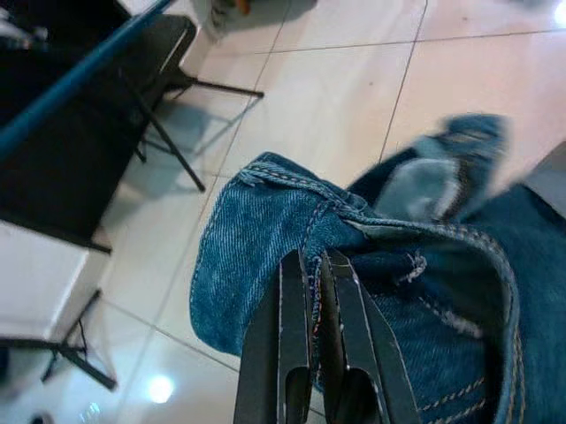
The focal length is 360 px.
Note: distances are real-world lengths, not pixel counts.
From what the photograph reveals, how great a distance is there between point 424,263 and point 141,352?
3.631ft

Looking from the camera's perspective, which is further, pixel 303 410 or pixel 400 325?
pixel 400 325

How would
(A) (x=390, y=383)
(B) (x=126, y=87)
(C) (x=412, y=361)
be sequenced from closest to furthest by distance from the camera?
1. (A) (x=390, y=383)
2. (C) (x=412, y=361)
3. (B) (x=126, y=87)

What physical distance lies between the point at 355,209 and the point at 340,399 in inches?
2.72

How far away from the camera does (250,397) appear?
0.208 ft

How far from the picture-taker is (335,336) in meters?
0.08

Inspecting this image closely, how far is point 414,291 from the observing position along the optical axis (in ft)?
0.39

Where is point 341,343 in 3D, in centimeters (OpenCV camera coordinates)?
(1.1, 2.7, 7.3)

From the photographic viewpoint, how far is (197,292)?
0.12m

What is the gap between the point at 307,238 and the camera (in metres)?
0.12

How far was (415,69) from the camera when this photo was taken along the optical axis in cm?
99.4

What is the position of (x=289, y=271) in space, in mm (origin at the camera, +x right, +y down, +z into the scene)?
(1, 16, 93)

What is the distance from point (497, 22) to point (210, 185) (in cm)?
92.5

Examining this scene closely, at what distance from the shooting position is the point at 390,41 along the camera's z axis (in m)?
1.04

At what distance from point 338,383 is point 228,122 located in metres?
1.26

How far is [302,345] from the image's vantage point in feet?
0.24

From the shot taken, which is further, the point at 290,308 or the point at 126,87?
the point at 126,87

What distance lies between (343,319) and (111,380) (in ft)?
3.98

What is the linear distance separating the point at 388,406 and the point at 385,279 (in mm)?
58

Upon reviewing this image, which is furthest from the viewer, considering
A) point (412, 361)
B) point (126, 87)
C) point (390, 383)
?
point (126, 87)

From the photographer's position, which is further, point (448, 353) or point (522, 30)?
point (522, 30)

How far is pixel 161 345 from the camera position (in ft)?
3.34

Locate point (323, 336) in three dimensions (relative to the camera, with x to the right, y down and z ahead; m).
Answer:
(0.009, 0.029, 0.084)
